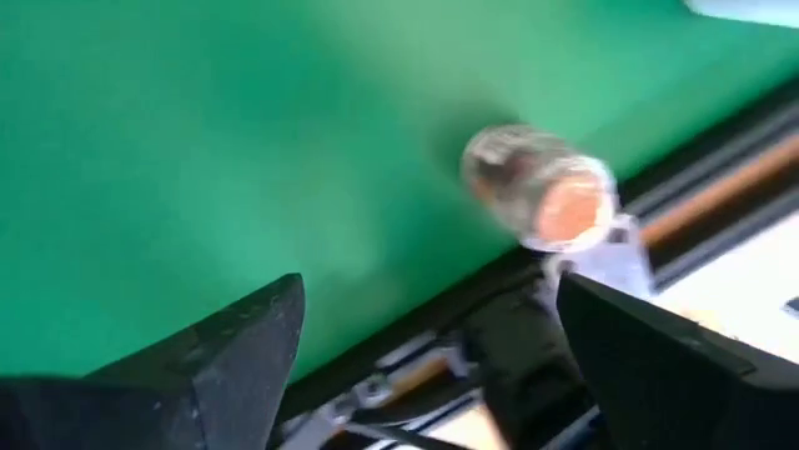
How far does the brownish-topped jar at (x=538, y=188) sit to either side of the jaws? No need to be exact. The sideways correction needed to align the end effector with the brownish-topped jar at (x=538, y=188) is 4 cm right.
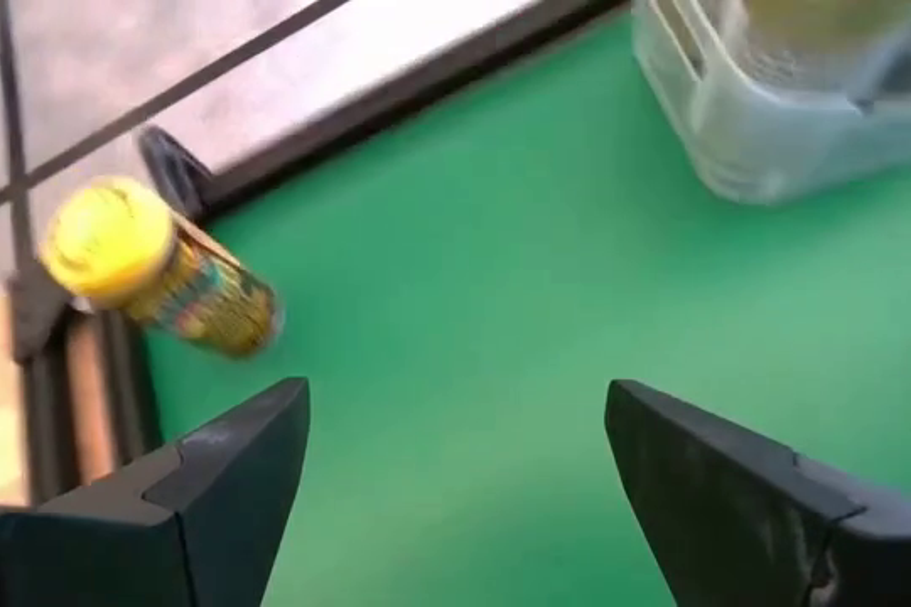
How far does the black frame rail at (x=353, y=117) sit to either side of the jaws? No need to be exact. The sideways correction needed to align the end effector with the black frame rail at (x=353, y=117) is 3 cm left.
